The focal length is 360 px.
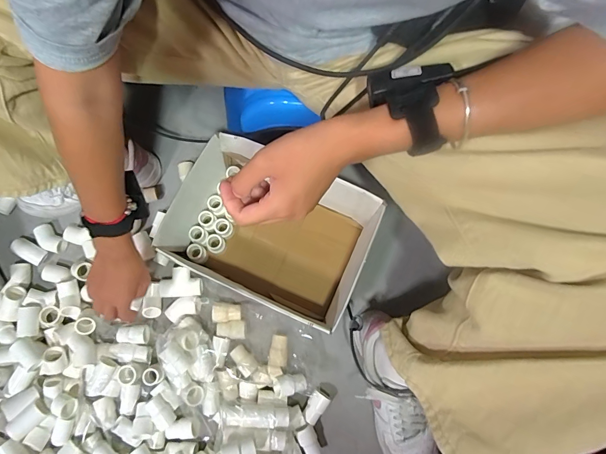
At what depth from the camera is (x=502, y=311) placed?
0.346 metres

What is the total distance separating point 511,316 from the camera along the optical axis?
0.343m

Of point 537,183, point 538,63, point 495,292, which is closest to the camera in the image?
point 538,63

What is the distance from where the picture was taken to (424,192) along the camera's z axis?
387 mm

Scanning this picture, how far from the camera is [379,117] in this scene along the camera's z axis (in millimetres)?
297

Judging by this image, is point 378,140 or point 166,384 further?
point 166,384

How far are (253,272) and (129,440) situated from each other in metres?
0.331

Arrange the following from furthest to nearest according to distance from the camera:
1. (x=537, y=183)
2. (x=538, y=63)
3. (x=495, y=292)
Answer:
(x=495, y=292) → (x=537, y=183) → (x=538, y=63)

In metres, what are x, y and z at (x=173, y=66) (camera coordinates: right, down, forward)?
(-0.152, -0.187, 0.412)

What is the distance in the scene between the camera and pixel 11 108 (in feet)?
1.224

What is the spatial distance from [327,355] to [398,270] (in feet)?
0.652

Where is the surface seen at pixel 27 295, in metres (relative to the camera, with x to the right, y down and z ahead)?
(-0.474, 0.118, 0.580)

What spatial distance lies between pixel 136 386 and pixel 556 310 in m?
0.583

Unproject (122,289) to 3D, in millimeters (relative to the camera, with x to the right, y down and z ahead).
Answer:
(-259, 89, 496)

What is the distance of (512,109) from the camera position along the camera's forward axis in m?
0.281

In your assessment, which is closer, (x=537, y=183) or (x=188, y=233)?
(x=537, y=183)

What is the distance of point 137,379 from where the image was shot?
57.7 centimetres

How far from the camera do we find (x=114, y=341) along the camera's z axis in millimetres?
597

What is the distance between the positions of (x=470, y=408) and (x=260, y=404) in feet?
1.027

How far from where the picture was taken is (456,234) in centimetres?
35.4

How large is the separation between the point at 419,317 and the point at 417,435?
0.731 ft

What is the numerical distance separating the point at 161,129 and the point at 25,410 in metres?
0.533

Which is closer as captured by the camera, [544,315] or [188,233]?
[544,315]
